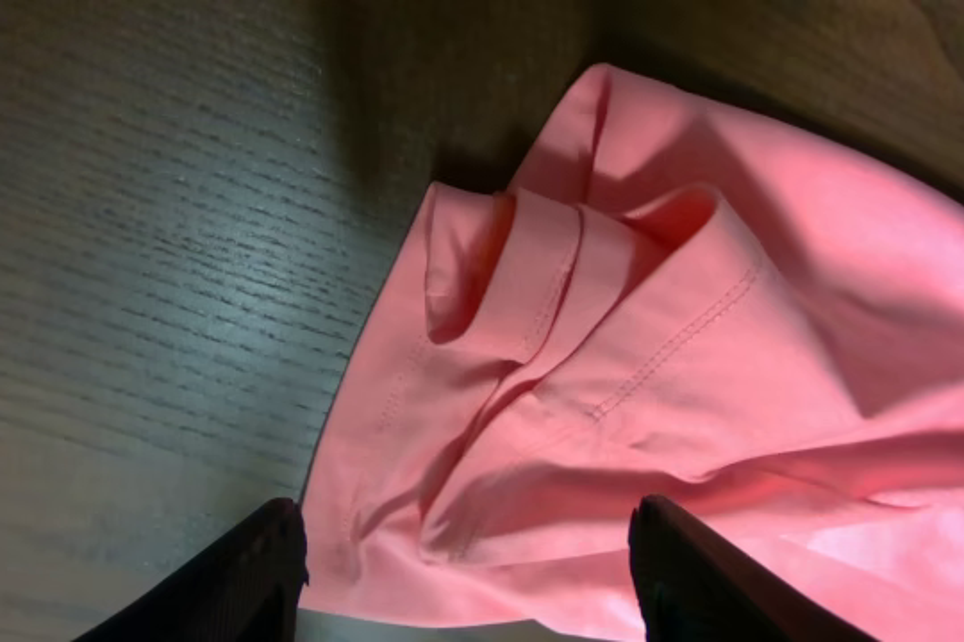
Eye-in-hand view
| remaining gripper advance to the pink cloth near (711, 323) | 2.3 inches |
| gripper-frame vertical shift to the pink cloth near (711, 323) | up 0.3 inches |
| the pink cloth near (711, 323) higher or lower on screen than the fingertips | higher |
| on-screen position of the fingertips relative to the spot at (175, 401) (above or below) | below |
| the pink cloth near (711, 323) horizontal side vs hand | right |
